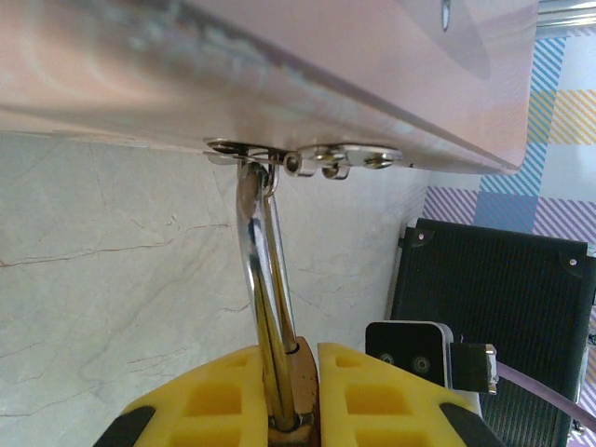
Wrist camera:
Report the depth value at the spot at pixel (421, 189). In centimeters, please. 56.6 cm
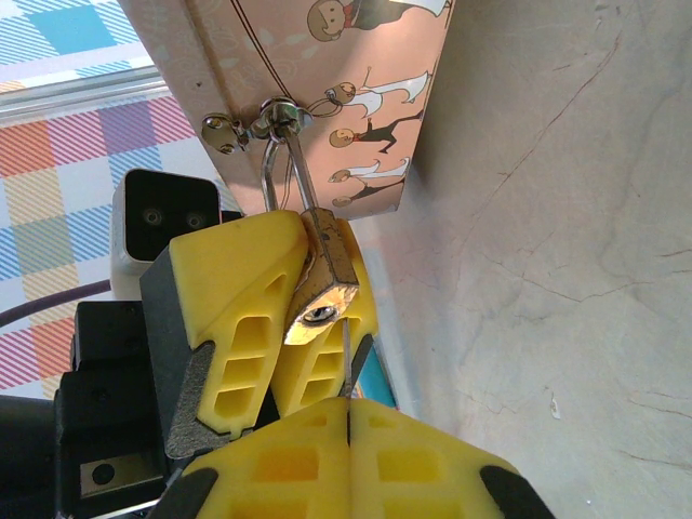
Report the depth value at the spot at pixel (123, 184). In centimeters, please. 17.3 cm
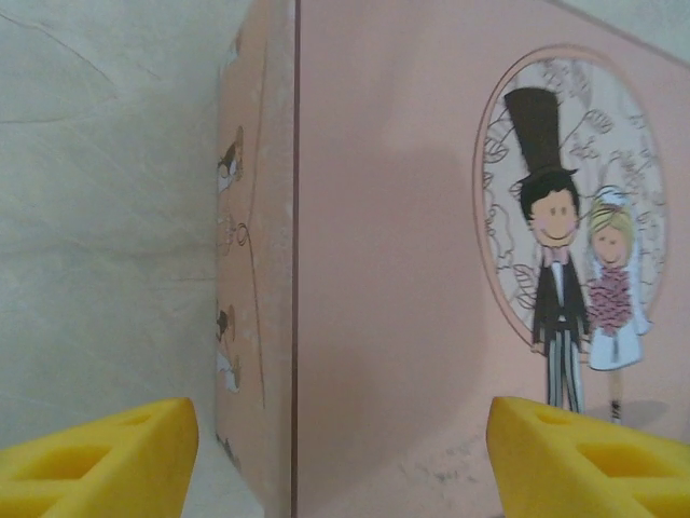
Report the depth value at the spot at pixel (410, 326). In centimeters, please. 11.5 cm
